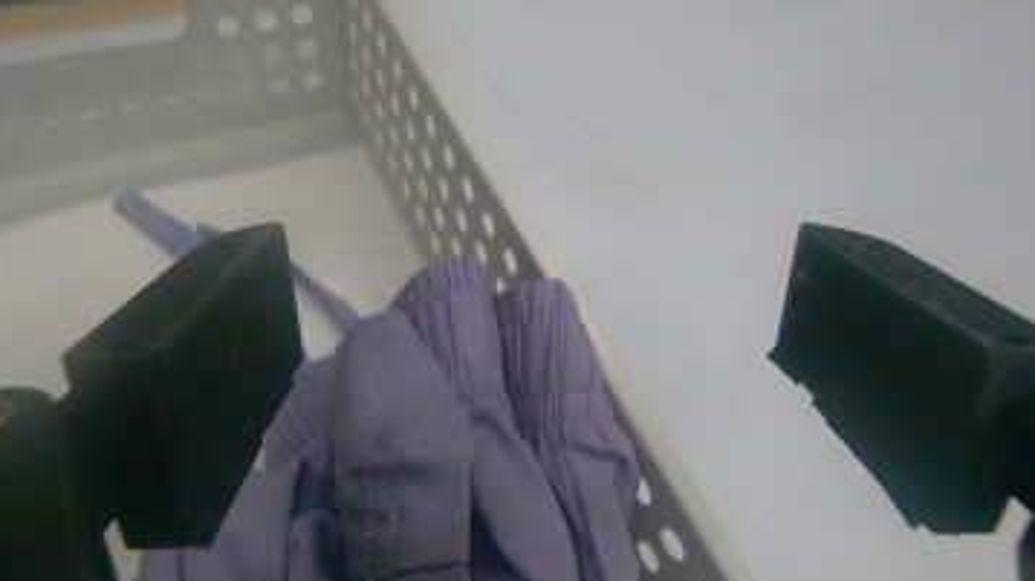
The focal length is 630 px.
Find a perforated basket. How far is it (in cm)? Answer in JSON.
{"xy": [290, 76], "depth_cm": 27.6}
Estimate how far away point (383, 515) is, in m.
0.112
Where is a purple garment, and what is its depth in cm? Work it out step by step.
Pixel: (570, 429)
Edge pixels: (547, 472), (630, 447)
Size in the image = √((630 - 547)² + (472 - 447)²) = 87 px
Actual size ≈ 2.1 cm
Distance = focal length × actual size / size in the image = 630 × 2.1 / 87 = 15.2 cm
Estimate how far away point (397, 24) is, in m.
0.218
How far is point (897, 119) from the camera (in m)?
0.375
